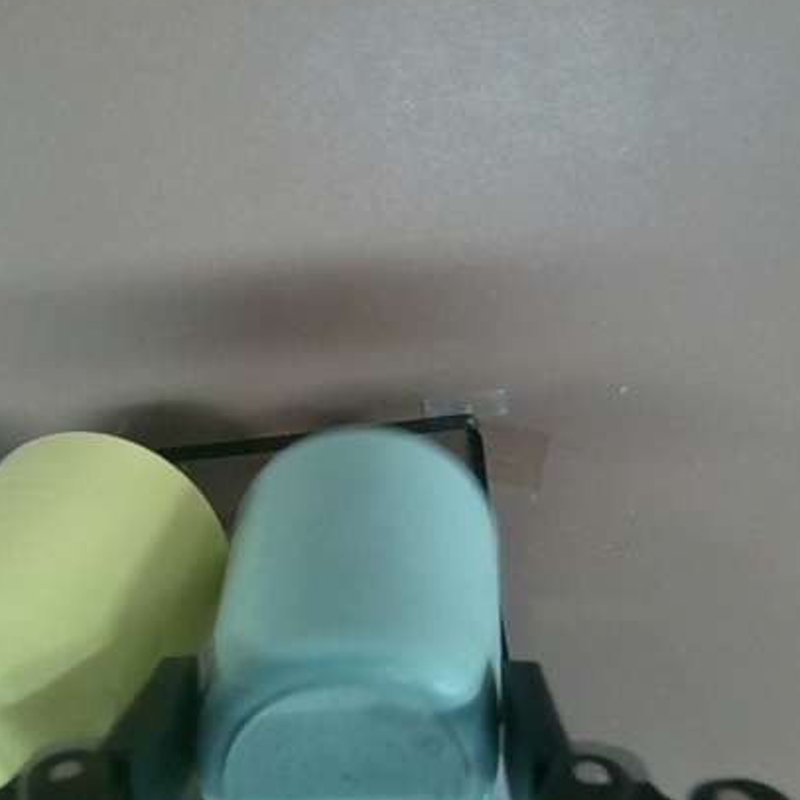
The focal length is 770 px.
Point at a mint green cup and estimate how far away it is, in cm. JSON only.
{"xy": [353, 653], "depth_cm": 12.9}
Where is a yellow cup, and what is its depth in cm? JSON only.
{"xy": [6, 613], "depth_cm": 14.4}
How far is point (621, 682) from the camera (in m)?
0.317
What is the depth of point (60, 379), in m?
0.279
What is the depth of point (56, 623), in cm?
14.8
